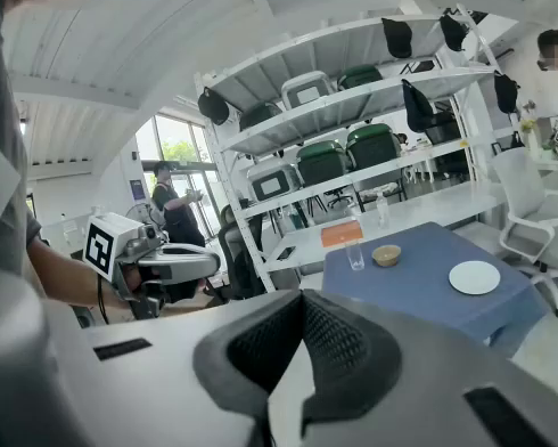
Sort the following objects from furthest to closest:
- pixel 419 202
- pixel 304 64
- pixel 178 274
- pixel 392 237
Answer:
pixel 419 202
pixel 304 64
pixel 392 237
pixel 178 274

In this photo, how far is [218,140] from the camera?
971mm

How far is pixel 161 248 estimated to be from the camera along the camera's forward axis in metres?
0.251

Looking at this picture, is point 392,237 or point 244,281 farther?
point 244,281

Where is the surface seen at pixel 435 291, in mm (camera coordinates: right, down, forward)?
(446, 215, 367)

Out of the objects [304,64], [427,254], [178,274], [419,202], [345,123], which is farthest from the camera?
[345,123]

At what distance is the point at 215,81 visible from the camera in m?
0.858

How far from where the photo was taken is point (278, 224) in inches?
64.33

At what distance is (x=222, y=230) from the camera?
1191mm

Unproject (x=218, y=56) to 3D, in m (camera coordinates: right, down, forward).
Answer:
(-0.644, -1.531, 1.175)

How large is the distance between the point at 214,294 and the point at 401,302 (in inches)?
55.77

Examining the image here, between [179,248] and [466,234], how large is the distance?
1.837m

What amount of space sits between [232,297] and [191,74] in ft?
7.358

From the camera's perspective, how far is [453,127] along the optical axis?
52.39 inches

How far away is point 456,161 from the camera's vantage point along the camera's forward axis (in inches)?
50.83

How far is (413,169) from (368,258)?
4.116m

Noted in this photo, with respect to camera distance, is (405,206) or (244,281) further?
(244,281)

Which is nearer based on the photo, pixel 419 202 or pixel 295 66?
pixel 295 66

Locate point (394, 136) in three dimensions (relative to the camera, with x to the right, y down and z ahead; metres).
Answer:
(0.688, -0.523, 0.809)

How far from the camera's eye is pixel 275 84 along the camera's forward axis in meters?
1.103

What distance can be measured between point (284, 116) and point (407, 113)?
646mm

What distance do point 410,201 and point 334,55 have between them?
1.297 metres

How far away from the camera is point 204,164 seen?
5.774 m
